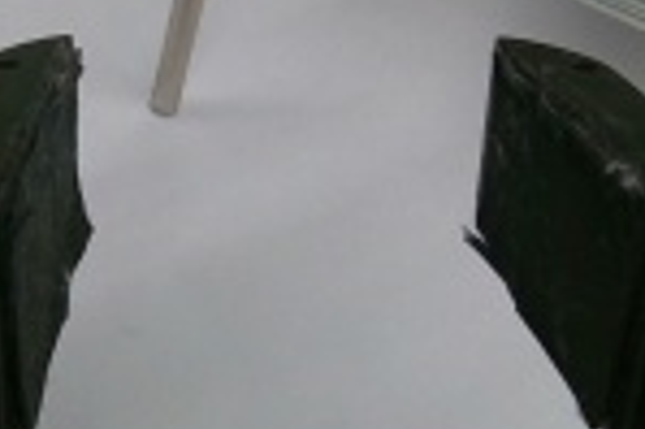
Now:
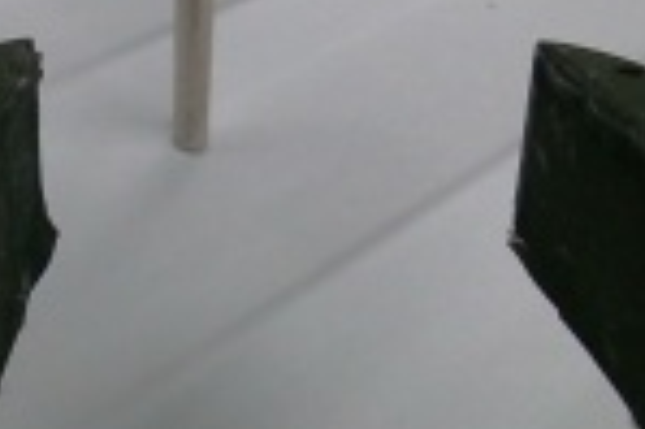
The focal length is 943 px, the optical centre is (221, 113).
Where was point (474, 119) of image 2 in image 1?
out of view
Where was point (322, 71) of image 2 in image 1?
out of view
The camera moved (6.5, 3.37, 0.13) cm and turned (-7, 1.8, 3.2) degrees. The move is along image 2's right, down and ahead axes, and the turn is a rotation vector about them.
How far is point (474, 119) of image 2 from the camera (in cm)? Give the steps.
Match in image 1: out of view, so can't triangulate
Depth ≈ 18.1 cm
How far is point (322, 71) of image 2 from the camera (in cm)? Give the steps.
Match in image 1: out of view, so can't triangulate
Depth ≈ 18.1 cm
